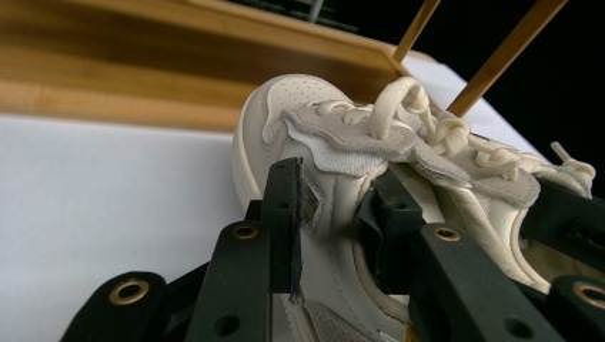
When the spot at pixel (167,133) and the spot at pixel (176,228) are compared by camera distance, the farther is the spot at pixel (167,133).
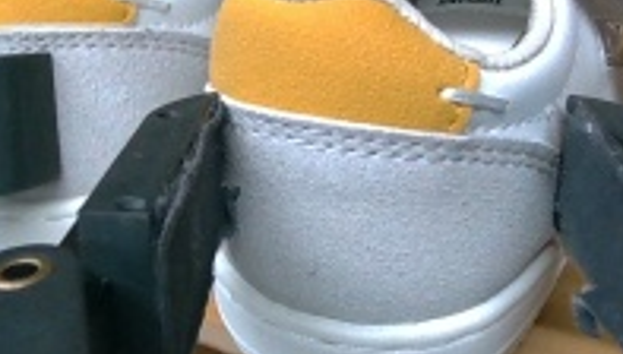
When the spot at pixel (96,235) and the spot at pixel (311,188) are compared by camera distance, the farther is the spot at pixel (311,188).
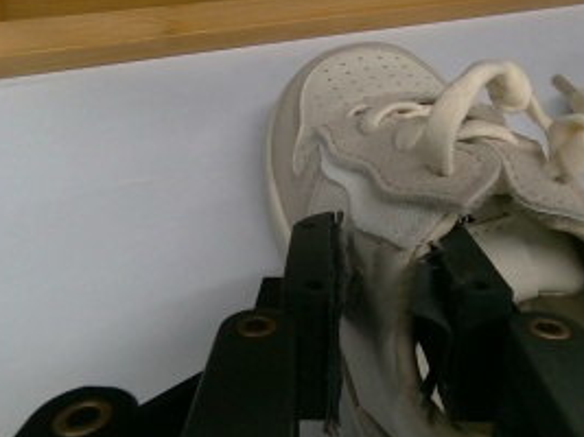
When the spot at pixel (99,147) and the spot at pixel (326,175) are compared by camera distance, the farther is the spot at pixel (99,147).
